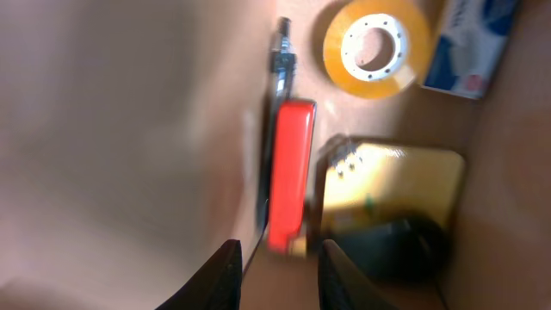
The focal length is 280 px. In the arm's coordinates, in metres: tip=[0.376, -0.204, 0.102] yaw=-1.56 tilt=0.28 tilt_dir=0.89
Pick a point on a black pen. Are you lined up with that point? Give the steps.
Black pen: pixel (280, 59)
Spot straight below the gripper: (303, 177)
Error right in the image ≈ -0.021 m
Error up in the image ≈ 0.068 m
Image right, in the arm's axes = (cos(yaw), sin(yaw)) = (cos(-1.56), sin(-1.56)) = (0.011, -1.000)
Image up, in the arm's axes = (-sin(yaw), cos(yaw)) = (1.000, 0.011)
Move = error right * image right + error up * image up = -0.021 * (0.011, -1.000) + 0.068 * (1.000, 0.011) = (0.068, 0.022) m
Goal = tip + move = (0.376, -0.204) + (0.068, 0.022) = (0.444, -0.182) m
Distance to move = sqrt(0.068^2 + 0.022^2) = 0.071 m
Lined up (within 0.02 m)? 0.071 >= 0.02, so no
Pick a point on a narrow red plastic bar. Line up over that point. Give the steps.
Narrow red plastic bar: pixel (291, 172)
Spot straight below the gripper: (303, 177)
Error right in the image ≈ -0.008 m
Error up in the image ≈ 0.003 m
Image right, in the arm's axes = (cos(yaw), sin(yaw)) = (cos(-1.56), sin(-1.56)) = (0.011, -1.000)
Image up, in the arm's axes = (-sin(yaw), cos(yaw)) = (1.000, 0.011)
Move = error right * image right + error up * image up = -0.008 * (0.011, -1.000) + 0.003 * (1.000, 0.011) = (0.003, 0.008) m
Goal = tip + move = (0.376, -0.204) + (0.003, 0.008) = (0.379, -0.196) m
Distance to move = sqrt(0.003^2 + 0.008^2) = 0.009 m
Already lined up (within 0.02 m)? 0.009 < 0.02, so yes
